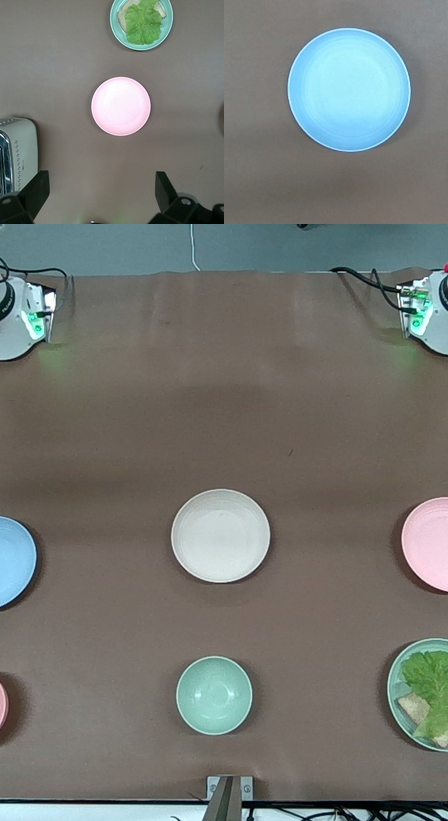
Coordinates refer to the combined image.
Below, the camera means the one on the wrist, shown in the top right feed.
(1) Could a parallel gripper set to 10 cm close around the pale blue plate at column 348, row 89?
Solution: Nope.
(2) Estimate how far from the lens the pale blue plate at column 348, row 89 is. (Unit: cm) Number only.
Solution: 62.5
